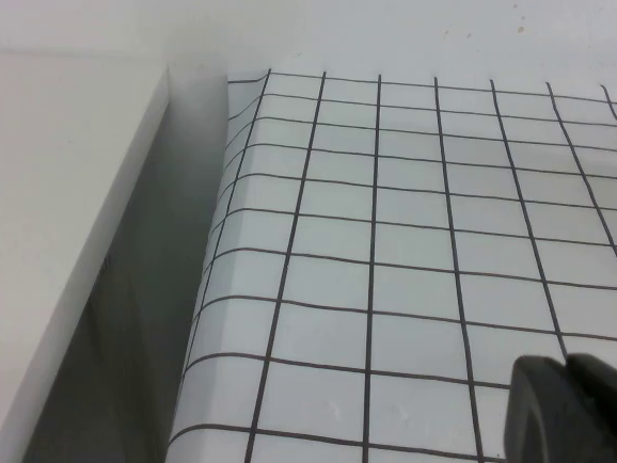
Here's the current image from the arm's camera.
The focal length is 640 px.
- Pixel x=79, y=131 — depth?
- about 477 millimetres
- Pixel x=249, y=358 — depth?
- about 318 millimetres
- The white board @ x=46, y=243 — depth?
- about 379 millimetres
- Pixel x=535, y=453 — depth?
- about 94 millimetres
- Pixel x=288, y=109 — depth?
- about 514 millimetres
